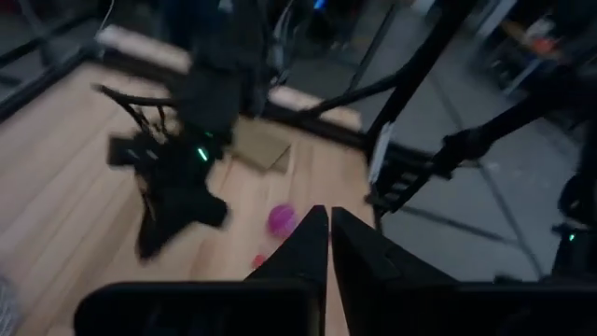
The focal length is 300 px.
1. How far away from the viewer does the point at <319, 202> sit?
[A] 32 cm
[B] 135 cm
[C] 66 cm
[C]
2. How far away from the viewer does the point at <423, 133> sit?
[A] 320 cm
[B] 690 cm
[C] 149 cm
[A]
3. How far away from the viewer does the point at <345, 218> sit?
[A] 4 cm
[B] 9 cm
[B]
